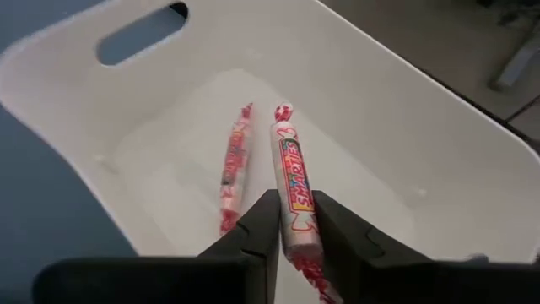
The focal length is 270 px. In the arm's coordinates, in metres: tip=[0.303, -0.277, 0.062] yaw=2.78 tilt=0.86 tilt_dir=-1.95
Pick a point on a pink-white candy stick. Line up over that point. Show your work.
Pink-white candy stick: at (295, 198)
Where the gripper would land: (298, 199)
Error right in the image ≈ -0.004 m
Error up in the image ≈ -0.005 m
Image right, in the arm's axes = (cos(yaw), sin(yaw)) = (cos(2.78), sin(2.78)) = (-0.935, 0.354)
Image up, in the arm's axes = (-sin(yaw), cos(yaw)) = (-0.354, -0.935)
Move = error right × image right + error up × image up = -0.004 × (-0.935, 0.354) + (-0.005) × (-0.354, -0.935) = (0.006, 0.003) m
Goal = tip + move = (0.303, -0.277) + (0.006, 0.003) = (0.309, -0.274) m
Length of the move = √(0.006² + 0.003²) = 0.007 m
Lined up already (within 0.02 m)? 0.007 < 0.02, so yes
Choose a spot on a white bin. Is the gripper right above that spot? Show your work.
White bin: at (405, 136)
Where the gripper would land: (298, 199)
Error right in the image ≈ 0.060 m
Error up in the image ≈ 0.042 m
Image right, in the arm's axes = (cos(yaw), sin(yaw)) = (cos(2.78), sin(2.78)) = (-0.935, 0.354)
Image up, in the arm's axes = (-sin(yaw), cos(yaw)) = (-0.354, -0.935)
Move = error right × image right + error up × image up = 0.060 × (-0.935, 0.354) + 0.042 × (-0.354, -0.935) = (-0.071, -0.018) m
Goal = tip + move = (0.303, -0.277) + (-0.071, -0.018) = (0.232, -0.295) m
Length of the move = √((-0.071)² + (-0.018)²) = 0.073 m
Lined up (within 0.02 m)? 0.073 ≥ 0.02, so no
